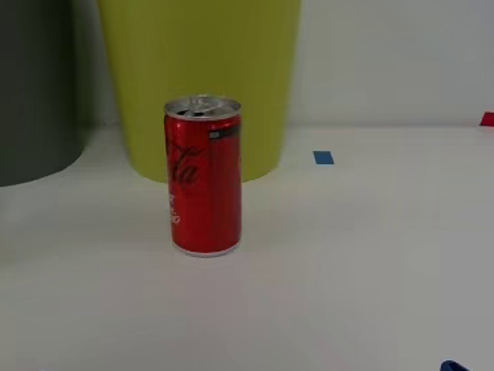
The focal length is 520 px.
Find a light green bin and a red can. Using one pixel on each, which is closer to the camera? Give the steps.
Light green bin: at (195, 31), depth ≈ 40.4 cm
Red can: at (204, 176), depth ≈ 34.5 cm
Depths: 34.5 < 40.4
Closer: red can
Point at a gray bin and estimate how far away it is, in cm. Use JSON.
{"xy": [5, 45], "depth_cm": 42.1}
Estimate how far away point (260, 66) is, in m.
0.441
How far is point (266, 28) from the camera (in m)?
0.424
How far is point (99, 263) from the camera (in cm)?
36.8
